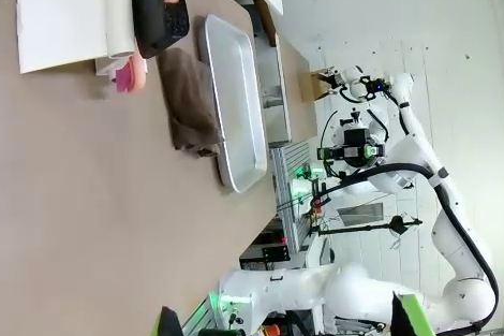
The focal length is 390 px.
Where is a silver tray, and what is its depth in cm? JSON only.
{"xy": [226, 50], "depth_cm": 81.4}
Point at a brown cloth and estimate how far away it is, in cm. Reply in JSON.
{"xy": [187, 77], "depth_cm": 56.7}
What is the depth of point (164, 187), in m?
0.527
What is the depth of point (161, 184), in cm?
51.9
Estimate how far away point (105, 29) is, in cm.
29.5
